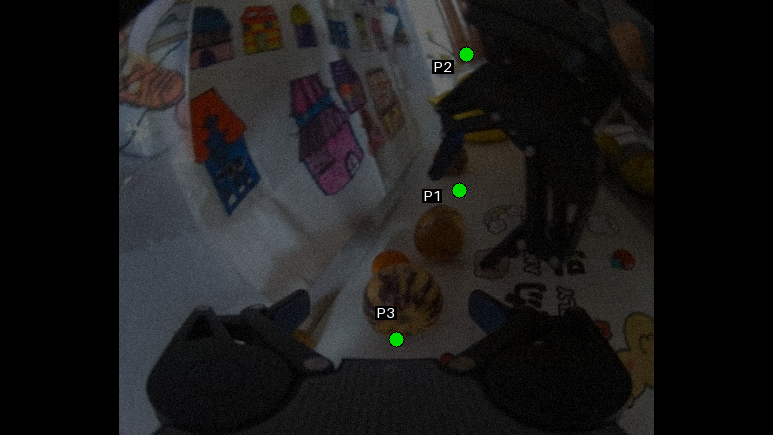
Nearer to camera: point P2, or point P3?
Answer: point P3
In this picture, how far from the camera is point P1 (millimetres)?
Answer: 313 mm
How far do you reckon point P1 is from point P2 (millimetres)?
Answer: 392 mm
